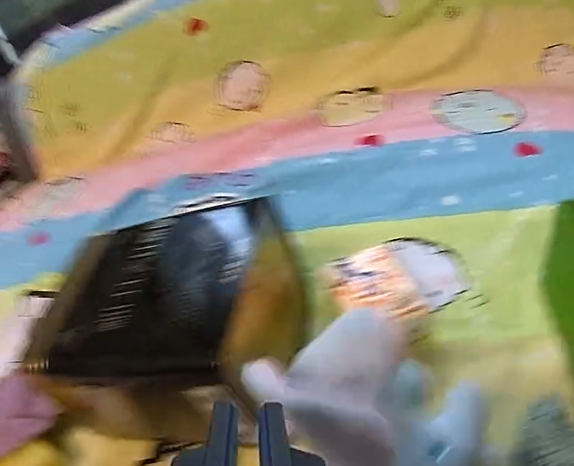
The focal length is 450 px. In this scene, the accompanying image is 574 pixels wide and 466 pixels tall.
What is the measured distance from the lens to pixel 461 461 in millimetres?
159

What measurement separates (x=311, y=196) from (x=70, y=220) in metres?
0.33

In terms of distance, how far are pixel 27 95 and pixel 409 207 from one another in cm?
62.3

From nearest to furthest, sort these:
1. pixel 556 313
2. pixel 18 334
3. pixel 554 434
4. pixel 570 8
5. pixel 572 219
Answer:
pixel 554 434, pixel 572 219, pixel 556 313, pixel 18 334, pixel 570 8

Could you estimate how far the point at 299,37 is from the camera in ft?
1.79

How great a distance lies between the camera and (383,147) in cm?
44.4

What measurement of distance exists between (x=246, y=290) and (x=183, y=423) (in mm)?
84

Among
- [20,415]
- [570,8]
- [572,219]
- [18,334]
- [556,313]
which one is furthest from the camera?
[570,8]

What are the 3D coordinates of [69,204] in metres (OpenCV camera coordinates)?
(-0.308, -0.049, 0.581)

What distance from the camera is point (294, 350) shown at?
0.27 metres

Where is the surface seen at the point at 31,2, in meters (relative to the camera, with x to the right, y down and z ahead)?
(-0.759, -0.760, 1.085)

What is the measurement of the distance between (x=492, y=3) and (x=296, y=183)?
1.173 ft

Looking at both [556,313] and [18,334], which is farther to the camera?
[18,334]

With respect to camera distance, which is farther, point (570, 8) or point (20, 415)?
point (570, 8)

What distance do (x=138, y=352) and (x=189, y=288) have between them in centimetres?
4.3

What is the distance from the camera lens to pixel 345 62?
54.6 cm

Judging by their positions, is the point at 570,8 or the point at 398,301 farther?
the point at 570,8

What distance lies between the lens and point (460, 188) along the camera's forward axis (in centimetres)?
36.6

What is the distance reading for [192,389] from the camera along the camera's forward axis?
0.640 feet

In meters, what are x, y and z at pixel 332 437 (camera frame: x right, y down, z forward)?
(0.017, 0.070, 0.142)

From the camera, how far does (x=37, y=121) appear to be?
63.3 cm

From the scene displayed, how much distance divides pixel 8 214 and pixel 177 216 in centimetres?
53.0

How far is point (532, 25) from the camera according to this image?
18.21 inches
